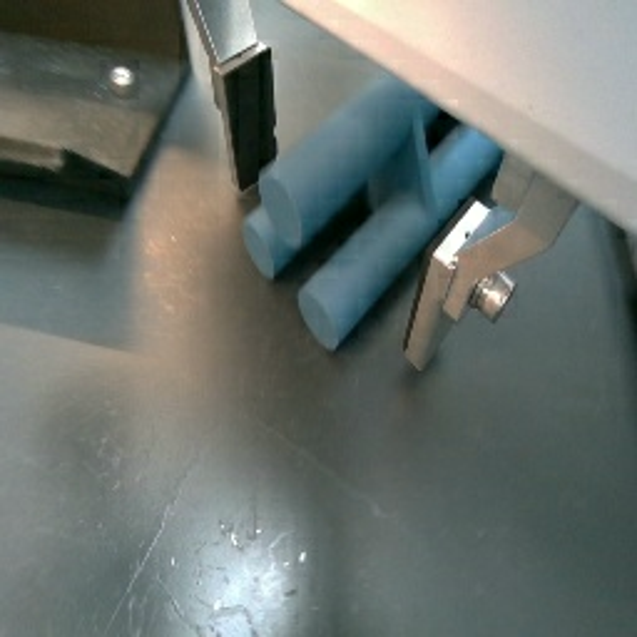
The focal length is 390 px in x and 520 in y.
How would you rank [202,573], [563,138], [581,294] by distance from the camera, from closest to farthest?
[563,138] → [202,573] → [581,294]

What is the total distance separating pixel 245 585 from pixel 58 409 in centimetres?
7.5

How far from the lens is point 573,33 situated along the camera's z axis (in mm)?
56

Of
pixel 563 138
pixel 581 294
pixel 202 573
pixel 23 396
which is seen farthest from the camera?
pixel 581 294

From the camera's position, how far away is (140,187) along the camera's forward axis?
170mm

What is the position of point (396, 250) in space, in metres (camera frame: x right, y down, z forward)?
(0.030, -0.018, 0.136)

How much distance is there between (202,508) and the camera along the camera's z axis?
113 mm

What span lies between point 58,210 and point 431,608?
17.8cm

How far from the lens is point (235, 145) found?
0.524 ft

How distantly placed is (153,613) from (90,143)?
0.484 feet

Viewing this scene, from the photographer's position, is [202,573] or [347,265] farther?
[347,265]

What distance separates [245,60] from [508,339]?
0.408 ft

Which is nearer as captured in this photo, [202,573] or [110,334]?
[202,573]

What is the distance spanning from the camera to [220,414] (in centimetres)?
12.6

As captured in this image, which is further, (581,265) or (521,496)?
(581,265)

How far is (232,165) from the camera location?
0.167 m

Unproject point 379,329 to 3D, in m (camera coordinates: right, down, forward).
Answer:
(0.025, 0.003, 0.142)

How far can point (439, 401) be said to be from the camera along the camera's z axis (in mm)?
130

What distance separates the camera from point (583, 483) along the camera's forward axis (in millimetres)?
119

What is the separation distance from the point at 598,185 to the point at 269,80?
0.410 ft

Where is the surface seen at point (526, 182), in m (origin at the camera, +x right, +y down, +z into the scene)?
(0.048, -0.023, 0.086)

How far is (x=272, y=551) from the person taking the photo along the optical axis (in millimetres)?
109

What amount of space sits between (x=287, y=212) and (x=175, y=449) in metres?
0.065
